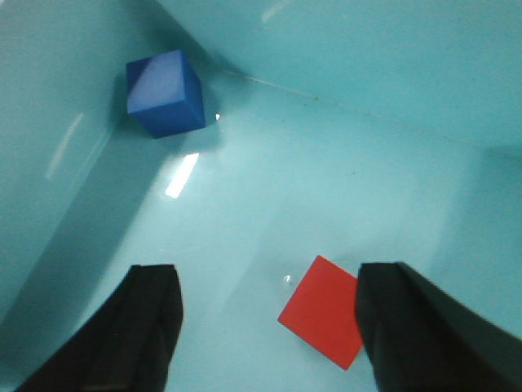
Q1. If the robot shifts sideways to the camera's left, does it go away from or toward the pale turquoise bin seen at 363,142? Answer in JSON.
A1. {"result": "away from"}

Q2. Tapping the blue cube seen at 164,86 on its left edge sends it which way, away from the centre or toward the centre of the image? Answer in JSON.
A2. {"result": "toward the centre"}

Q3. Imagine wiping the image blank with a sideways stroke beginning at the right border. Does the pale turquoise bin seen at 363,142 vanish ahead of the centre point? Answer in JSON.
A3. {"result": "yes"}

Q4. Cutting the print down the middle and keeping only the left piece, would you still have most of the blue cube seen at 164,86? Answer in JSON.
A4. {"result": "yes"}

